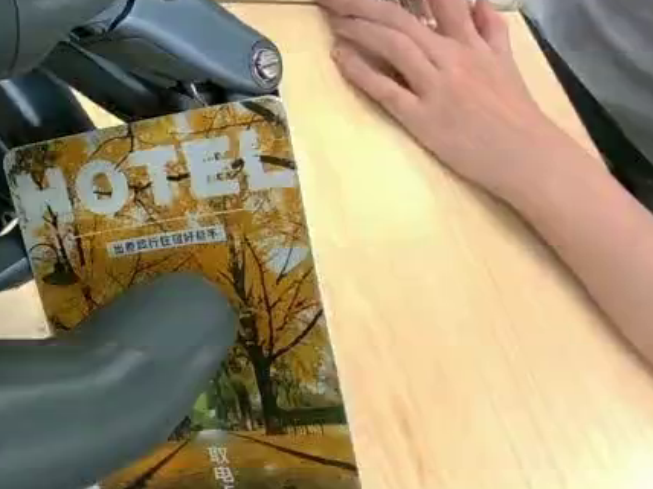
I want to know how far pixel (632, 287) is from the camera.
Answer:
35.3 cm
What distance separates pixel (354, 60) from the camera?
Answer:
34.1 cm
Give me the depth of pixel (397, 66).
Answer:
33.8 cm
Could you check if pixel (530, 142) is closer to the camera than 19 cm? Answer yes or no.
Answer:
No
